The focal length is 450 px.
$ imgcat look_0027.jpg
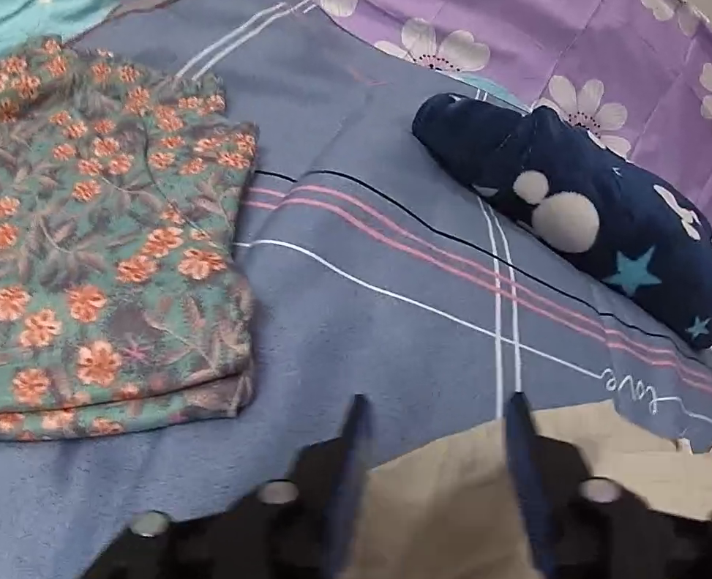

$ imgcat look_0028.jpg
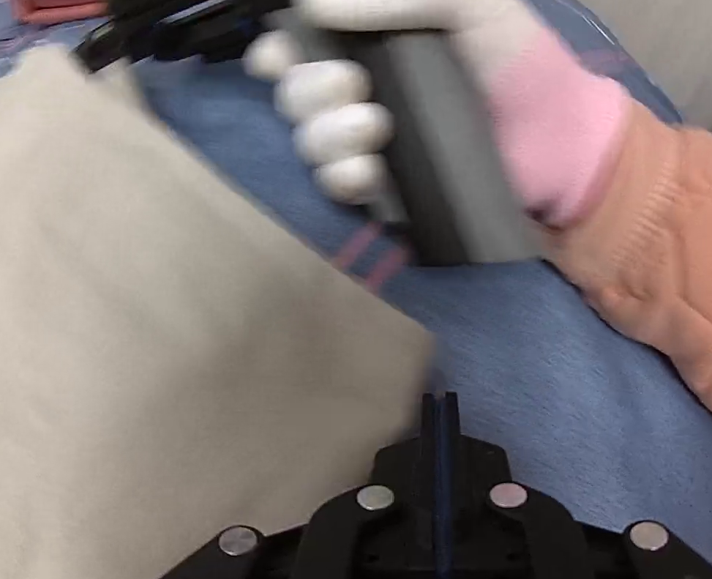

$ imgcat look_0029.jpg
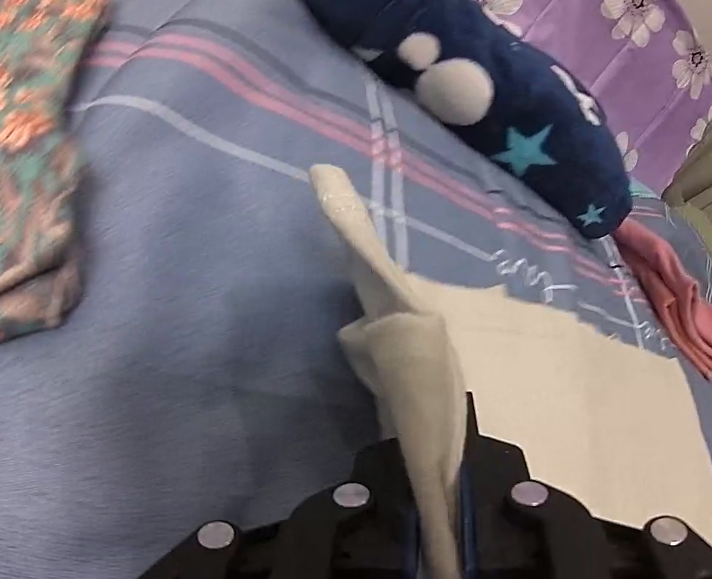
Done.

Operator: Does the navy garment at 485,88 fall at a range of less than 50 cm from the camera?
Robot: Yes
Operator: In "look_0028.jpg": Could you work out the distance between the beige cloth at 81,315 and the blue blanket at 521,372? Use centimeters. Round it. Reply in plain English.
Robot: Measured in 3D, the distance from the beige cloth at 81,315 to the blue blanket at 521,372 is 14 cm.
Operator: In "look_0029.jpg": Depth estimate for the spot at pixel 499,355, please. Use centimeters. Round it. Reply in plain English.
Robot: In camera coordinates, the spot at pixel 499,355 has a depth of 22 cm.
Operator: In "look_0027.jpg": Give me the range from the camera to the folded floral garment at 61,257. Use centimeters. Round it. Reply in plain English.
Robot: The folded floral garment at 61,257 is at a depth of 18 cm.
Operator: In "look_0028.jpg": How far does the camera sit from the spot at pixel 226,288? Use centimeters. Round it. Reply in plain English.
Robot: From the lens, the spot at pixel 226,288 is about 13 cm away.
